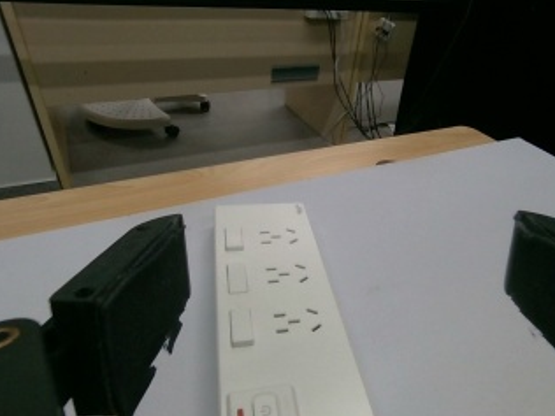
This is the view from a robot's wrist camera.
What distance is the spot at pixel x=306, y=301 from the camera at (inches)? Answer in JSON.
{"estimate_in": 10.9}
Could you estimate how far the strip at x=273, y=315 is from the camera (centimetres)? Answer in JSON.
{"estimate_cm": 26.5}
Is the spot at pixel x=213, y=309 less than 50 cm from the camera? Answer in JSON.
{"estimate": true}
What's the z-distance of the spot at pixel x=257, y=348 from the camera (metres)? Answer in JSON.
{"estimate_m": 0.244}
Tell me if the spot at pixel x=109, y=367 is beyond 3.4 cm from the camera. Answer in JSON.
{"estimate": true}
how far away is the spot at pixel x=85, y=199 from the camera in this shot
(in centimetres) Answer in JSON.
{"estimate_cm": 43.3}
